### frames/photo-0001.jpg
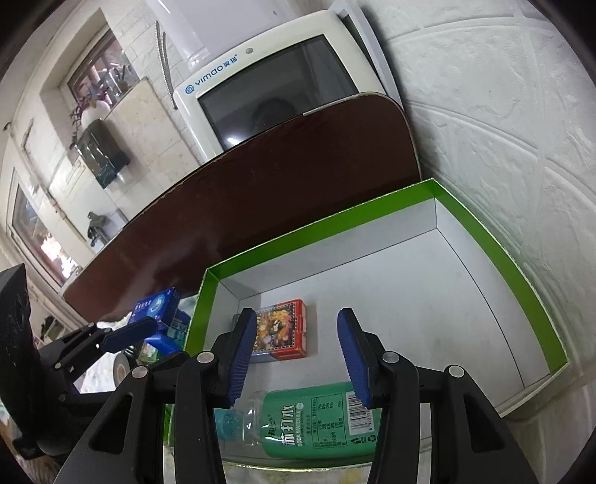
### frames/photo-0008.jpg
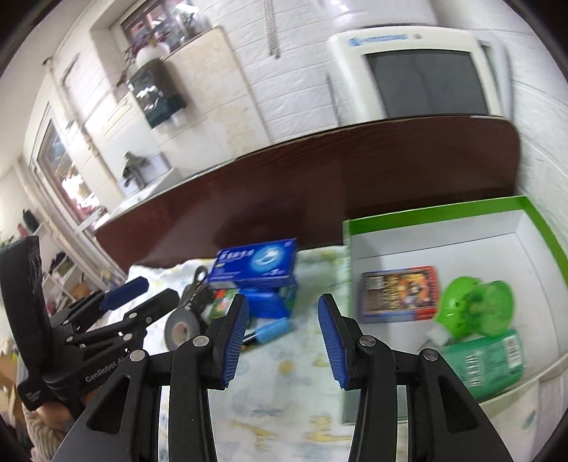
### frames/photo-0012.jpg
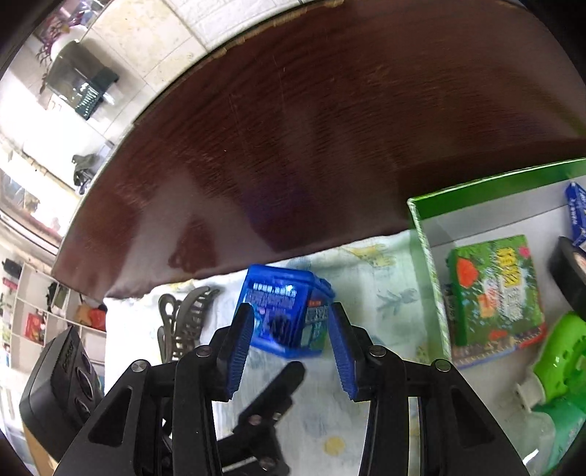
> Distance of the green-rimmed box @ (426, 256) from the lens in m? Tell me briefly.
I'd say 0.091m.
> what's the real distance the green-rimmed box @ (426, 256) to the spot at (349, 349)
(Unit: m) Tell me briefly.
Just about 0.055m.
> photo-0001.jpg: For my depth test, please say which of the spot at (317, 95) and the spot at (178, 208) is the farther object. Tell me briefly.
The spot at (178, 208) is farther.
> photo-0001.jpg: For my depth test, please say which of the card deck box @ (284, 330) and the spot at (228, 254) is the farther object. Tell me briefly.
Probably the spot at (228, 254).
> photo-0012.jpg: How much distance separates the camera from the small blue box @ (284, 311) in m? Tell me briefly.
I'd say 0.133m.
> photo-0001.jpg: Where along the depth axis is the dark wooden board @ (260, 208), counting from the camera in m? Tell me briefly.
Roughly 0.232m from the viewpoint.
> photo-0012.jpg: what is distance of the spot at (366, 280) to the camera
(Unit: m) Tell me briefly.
Depth: 0.167m.
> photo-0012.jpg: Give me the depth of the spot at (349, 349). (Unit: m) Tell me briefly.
Close to 0.077m.
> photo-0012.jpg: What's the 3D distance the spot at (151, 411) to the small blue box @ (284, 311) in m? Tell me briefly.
Straight line: 0.095m.
